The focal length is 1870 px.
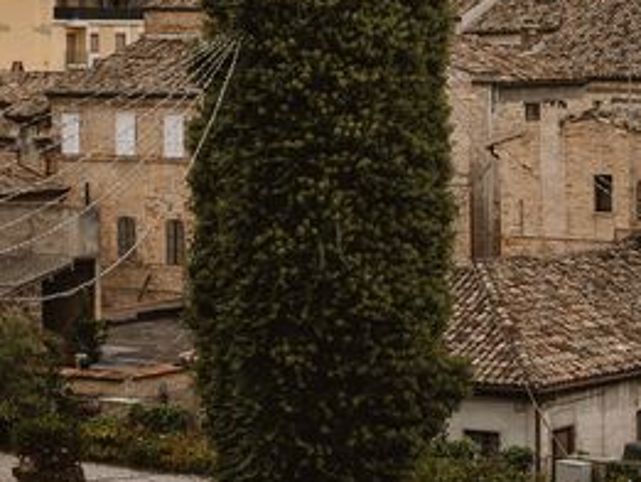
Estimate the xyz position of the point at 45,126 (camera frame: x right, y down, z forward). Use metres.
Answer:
(-7.71, -3.22, 53.27)

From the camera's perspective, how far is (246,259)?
18.1 meters

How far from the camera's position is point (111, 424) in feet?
96.9

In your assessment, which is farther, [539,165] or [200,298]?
[539,165]

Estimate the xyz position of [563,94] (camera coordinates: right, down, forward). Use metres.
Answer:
(6.23, -3.74, 47.60)

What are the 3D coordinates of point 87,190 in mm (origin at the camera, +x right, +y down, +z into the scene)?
(-6176, -1351, 50337)

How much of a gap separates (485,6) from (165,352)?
69.0ft

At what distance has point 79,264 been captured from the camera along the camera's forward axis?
146ft

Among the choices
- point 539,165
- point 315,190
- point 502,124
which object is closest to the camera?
point 315,190

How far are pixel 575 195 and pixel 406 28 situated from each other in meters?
20.0

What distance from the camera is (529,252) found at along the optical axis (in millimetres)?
38449

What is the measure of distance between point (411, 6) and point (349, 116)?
4.56 feet

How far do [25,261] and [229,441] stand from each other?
2186 centimetres

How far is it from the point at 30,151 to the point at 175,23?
1094 cm

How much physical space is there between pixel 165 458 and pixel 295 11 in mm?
11621

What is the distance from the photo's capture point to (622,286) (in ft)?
105

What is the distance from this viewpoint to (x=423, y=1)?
18.2m

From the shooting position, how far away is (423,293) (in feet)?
59.4

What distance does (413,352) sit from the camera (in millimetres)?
18034

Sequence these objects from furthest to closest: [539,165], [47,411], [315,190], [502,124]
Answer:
[502,124] > [539,165] > [47,411] > [315,190]

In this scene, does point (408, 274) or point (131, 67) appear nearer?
point (408, 274)

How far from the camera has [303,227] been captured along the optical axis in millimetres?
17612

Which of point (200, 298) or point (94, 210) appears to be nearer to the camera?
point (200, 298)
